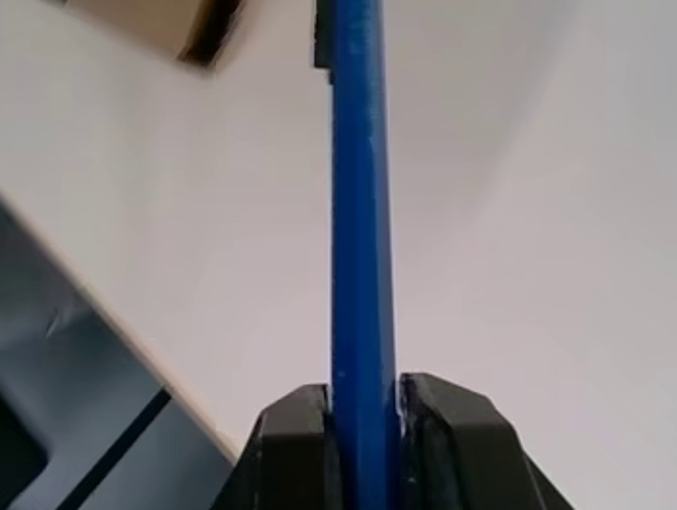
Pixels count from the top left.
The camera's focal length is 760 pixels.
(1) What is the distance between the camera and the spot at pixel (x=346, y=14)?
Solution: It's 10.2 cm away.
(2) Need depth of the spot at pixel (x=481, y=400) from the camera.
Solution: Depth: 8.3 cm.
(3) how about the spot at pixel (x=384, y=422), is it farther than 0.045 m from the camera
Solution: Yep.
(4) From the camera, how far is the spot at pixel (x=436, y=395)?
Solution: Close to 8.3 cm.
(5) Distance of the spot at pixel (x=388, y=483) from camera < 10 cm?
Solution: Yep.
